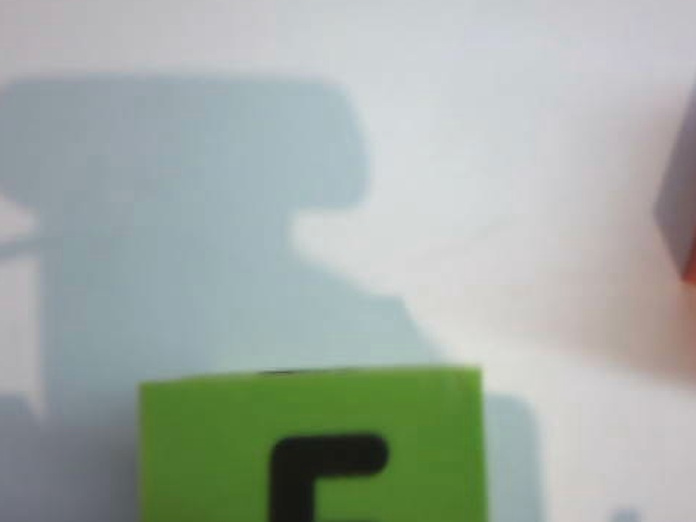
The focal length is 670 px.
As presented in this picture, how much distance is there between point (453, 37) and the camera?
155 mm

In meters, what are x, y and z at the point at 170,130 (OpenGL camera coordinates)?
(-0.039, 0.029, -0.152)

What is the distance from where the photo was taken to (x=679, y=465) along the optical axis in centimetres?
14.1

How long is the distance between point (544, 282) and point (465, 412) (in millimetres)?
62

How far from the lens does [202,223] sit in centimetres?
14.9

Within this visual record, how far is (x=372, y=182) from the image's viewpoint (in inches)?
5.91

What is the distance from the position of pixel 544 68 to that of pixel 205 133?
0.255 feet

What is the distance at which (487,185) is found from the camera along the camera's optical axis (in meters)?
0.150

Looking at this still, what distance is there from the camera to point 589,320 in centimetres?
14.6

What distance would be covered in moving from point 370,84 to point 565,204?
5.1 centimetres

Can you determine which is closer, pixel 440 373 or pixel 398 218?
pixel 440 373

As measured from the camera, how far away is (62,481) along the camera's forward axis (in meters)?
0.141

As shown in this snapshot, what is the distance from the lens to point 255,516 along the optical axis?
9.2 centimetres

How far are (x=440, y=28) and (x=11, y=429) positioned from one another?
12.9 centimetres

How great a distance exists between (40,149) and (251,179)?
0.047 meters

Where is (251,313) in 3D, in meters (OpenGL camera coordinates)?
(-0.021, -0.011, -0.146)

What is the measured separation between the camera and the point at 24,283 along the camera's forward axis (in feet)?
0.482

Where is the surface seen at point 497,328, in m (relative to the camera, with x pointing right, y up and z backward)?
(0.033, -0.015, -0.146)

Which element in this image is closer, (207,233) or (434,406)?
(434,406)

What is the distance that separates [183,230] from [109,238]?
16 mm

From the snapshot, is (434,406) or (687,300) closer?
(434,406)
